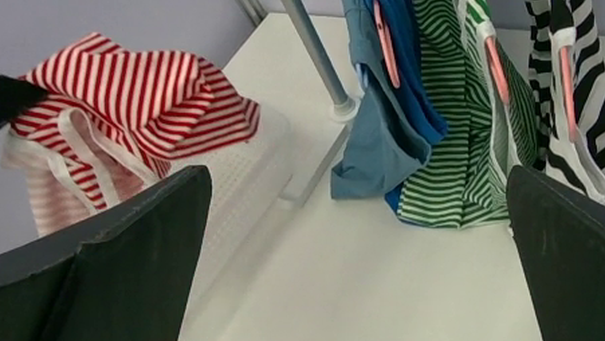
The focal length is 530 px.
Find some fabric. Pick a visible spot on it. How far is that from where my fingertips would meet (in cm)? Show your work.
Where the fingertips would meet: pixel (357, 176), depth ≈ 14.9 cm
Fabric: pixel (124, 112), depth ≈ 46.6 cm
Ahead = object depth - fingertip depth = 46.6 - 14.9 = 31.7 cm
Right of the fingertips ≈ -21.1 cm
Down from the fingertips ≈ -1.6 cm
Total distance = √(ahead² + right² + down²) = √(31.7² + (-21.1)² + (-1.6)²) = 38.1 cm
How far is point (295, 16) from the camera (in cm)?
68.5
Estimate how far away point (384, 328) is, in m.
0.599
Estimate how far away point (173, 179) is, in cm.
12.9
